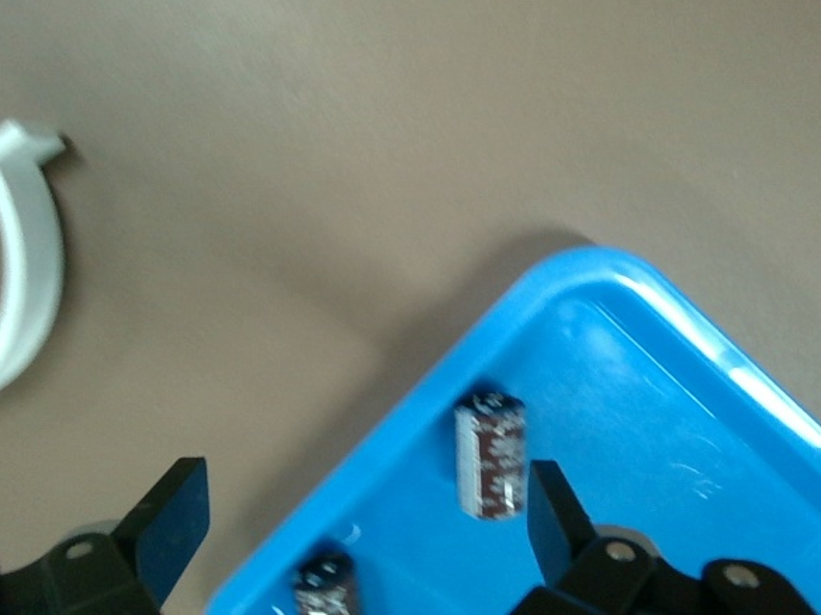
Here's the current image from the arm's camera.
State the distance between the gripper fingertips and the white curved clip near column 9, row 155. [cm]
The fingertips are 20 cm from the white curved clip near column 9, row 155.
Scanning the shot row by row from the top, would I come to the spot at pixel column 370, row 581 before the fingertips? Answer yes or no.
No.
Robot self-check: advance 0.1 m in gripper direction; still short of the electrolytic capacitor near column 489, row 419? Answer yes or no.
No
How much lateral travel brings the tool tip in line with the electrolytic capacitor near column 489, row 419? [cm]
5 cm right, more or less.
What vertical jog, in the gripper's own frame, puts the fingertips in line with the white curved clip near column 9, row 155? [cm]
The TCP, moving up or down in the gripper's frame to center on the white curved clip near column 9, row 155, needs to go 11 cm up.
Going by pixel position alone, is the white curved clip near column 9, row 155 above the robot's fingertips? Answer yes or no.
Yes.
